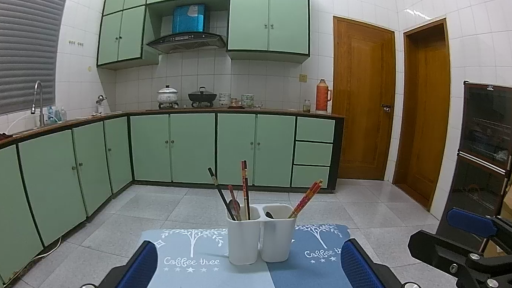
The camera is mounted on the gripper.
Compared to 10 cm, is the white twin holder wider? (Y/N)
Y
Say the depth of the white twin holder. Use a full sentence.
The scene depth at the white twin holder is 46.4 cm.
